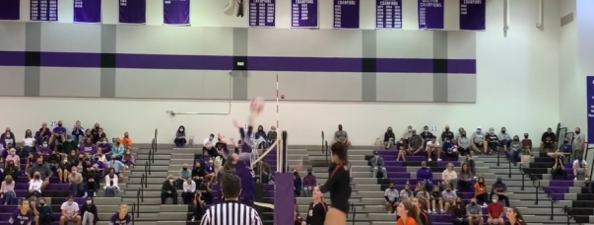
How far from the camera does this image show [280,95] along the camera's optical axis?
27.0 meters

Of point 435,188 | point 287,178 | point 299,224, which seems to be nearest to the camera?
point 287,178

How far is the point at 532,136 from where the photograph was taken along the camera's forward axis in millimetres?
28034

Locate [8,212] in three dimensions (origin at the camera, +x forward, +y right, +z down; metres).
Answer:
(19.93, -9.22, 3.19)

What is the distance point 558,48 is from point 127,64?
61.0 ft

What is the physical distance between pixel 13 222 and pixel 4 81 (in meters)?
13.4

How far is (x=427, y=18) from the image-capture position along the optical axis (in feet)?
89.0

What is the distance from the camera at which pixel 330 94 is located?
1067 inches

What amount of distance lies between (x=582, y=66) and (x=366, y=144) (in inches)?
367

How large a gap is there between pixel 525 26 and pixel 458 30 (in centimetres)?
311

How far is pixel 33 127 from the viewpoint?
25.6 metres

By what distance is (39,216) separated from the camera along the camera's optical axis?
754 inches

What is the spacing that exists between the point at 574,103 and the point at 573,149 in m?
2.13

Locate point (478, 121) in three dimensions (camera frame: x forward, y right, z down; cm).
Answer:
(2776, 781, 41)

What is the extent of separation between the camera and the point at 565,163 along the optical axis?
25.5 m

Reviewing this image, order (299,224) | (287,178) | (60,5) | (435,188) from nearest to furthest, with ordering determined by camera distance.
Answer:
(287,178) < (299,224) < (435,188) < (60,5)

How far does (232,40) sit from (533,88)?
13229mm

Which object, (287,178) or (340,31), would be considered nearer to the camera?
(287,178)

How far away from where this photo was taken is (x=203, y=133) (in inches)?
1039

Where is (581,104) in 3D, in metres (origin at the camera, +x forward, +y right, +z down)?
(26.52, 11.65, -0.34)

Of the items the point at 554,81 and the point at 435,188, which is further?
the point at 554,81

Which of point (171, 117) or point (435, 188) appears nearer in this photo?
point (435, 188)

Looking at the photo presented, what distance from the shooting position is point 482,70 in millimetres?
27919
